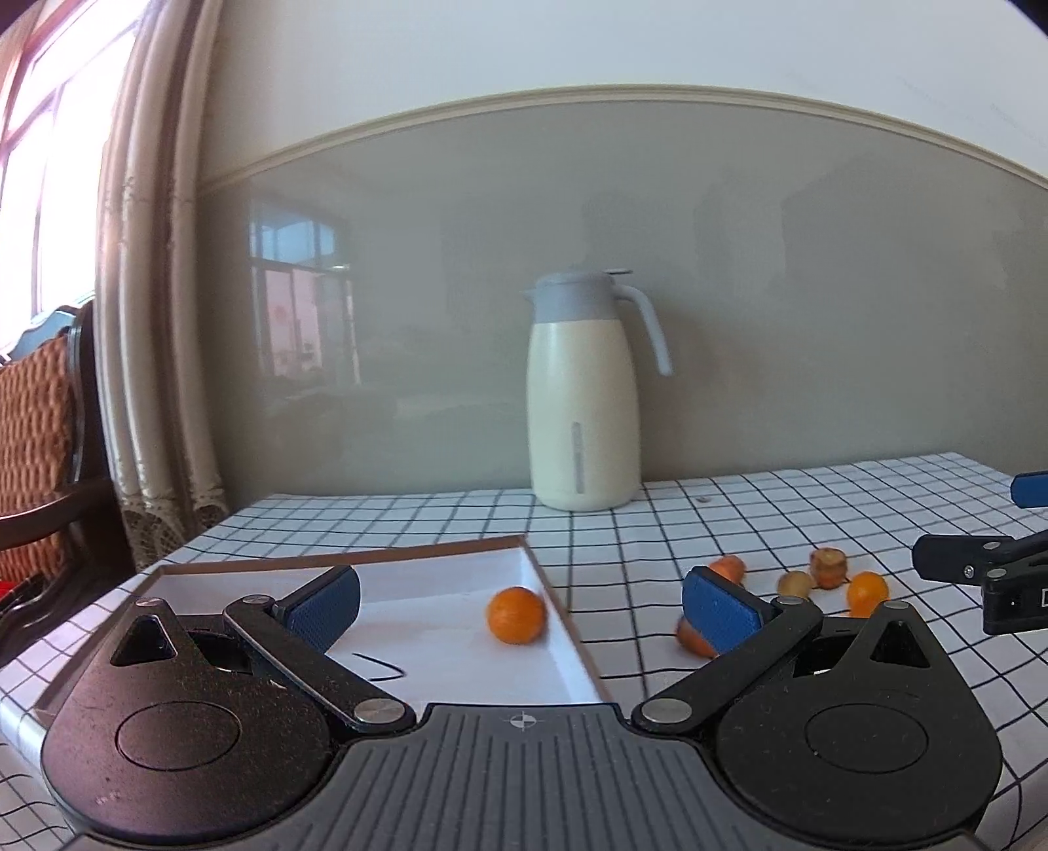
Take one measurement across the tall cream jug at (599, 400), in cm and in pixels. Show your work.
Real size: about 26.5 cm
Endpoints: (599, 271), (599, 509)
Size in the image = 509 - 271 = 238 px
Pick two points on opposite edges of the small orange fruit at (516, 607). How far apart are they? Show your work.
Real size: about 3.8 cm
Endpoints: (516, 586), (516, 644)
Size in the image = 644 - 586 = 58 px
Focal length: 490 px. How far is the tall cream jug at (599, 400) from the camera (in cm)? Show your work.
Distance from the camera = focal length * real size / size in the image = 490 * 26.5 / 238 = 54.6 cm
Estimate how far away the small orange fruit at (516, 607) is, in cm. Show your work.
Distance from the camera = focal length * real size / size in the image = 490 * 3.8 / 58 = 32.1 cm
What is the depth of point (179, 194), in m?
0.545
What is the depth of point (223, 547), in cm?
49.5
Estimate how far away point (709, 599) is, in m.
0.119
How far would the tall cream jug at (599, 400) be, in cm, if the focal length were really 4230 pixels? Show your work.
Distance from the camera = focal length * real size / size in the image = 4230 * 26.5 / 238 = 471.0 cm
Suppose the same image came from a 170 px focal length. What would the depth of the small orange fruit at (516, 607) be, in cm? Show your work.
Distance from the camera = focal length * real size / size in the image = 170 * 3.8 / 58 = 11.1 cm
